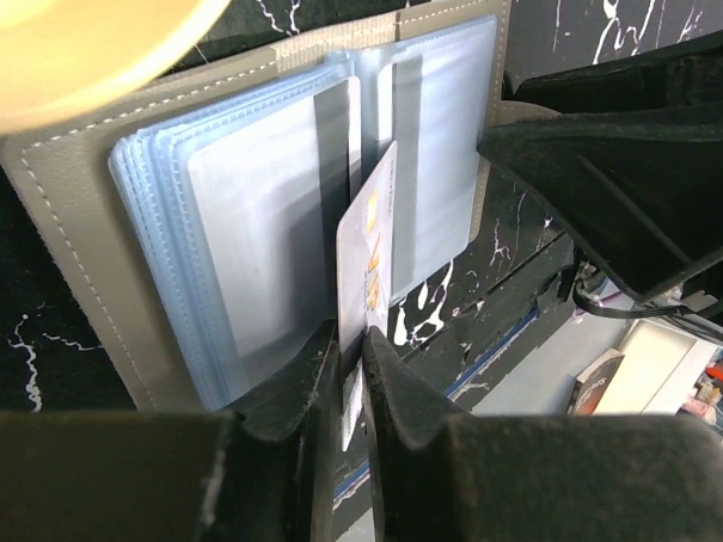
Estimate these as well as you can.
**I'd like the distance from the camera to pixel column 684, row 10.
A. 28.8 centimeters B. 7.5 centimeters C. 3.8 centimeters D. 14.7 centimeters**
A

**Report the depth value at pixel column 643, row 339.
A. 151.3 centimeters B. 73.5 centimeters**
B

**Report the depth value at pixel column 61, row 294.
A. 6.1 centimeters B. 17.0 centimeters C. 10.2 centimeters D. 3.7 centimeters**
C

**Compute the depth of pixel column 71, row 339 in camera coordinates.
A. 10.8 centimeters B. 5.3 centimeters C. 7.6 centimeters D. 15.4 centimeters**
A

